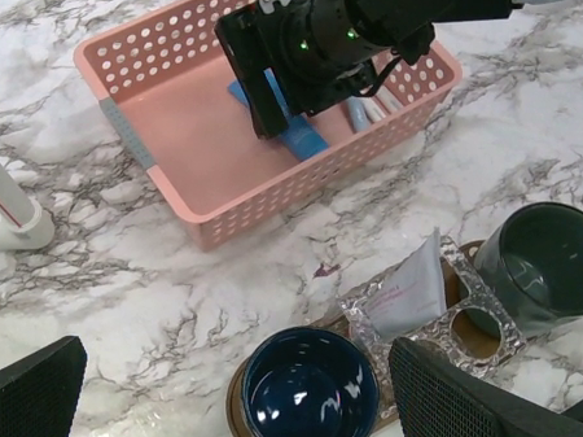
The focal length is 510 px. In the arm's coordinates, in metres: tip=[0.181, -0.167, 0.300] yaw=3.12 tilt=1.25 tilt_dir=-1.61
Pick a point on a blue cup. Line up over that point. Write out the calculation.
Blue cup: pixel (310, 397)
Where the gripper would land: (232, 435)
Gap right in the picture ≈ 0.060 m
Gap up in the picture ≈ 0.029 m
Picture right, in the arm's axes = (cos(yaw), sin(yaw)) = (cos(3.12), sin(3.12)) = (-1.000, 0.022)
Picture up, in the arm's axes = (-sin(yaw), cos(yaw)) = (-0.022, -1.000)
Move = gap right * picture right + gap up * picture up = 0.060 * (-1.000, 0.022) + 0.029 * (-0.022, -1.000) = (-0.061, -0.028) m
New position = tip + move = (0.181, -0.167) + (-0.061, -0.028) = (0.120, -0.195) m
Length of the move = sqrt((-0.061)^2 + (-0.028)^2) = 0.067 m
Lined up before the move (within 0.02 m)? 0.067 >= 0.02, so no
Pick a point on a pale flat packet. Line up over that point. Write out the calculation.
Pale flat packet: pixel (407, 296)
Where the gripper would land: (232, 435)
Gap right in the picture ≈ 0.103 m
Gap up in the picture ≈ 0.069 m
Picture right, in the arm's axes = (cos(yaw), sin(yaw)) = (cos(3.12), sin(3.12)) = (-1.000, 0.022)
Picture up, in the arm's axes = (-sin(yaw), cos(yaw)) = (-0.022, -1.000)
Move = gap right * picture right + gap up * picture up = 0.103 * (-1.000, 0.022) + 0.069 * (-0.022, -1.000) = (-0.105, -0.067) m
New position = tip + move = (0.181, -0.167) + (-0.105, -0.067) = (0.076, -0.234) m
Length of the move = sqrt((-0.105)^2 + (-0.067)^2) = 0.125 m
Lined up before the move (within 0.02 m)? 0.125 >= 0.02, so no
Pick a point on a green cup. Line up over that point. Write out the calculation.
Green cup: pixel (552, 259)
Where the gripper would land: (232, 435)
Gap right in the picture ≈ 0.265 m
Gap up in the picture ≈ 0.139 m
Picture right, in the arm's axes = (cos(yaw), sin(yaw)) = (cos(3.12), sin(3.12)) = (-1.000, 0.022)
Picture up, in the arm's axes = (-sin(yaw), cos(yaw)) = (-0.022, -1.000)
Move = gap right * picture right + gap up * picture up = 0.265 * (-1.000, 0.022) + 0.139 * (-0.022, -1.000) = (-0.268, -0.133) m
New position = tip + move = (0.181, -0.167) + (-0.268, -0.133) = (-0.087, -0.300) m
Length of the move = sqrt((-0.268)^2 + (-0.133)^2) = 0.299 m
Lined up before the move (within 0.02 m)? 0.299 >= 0.02, so no
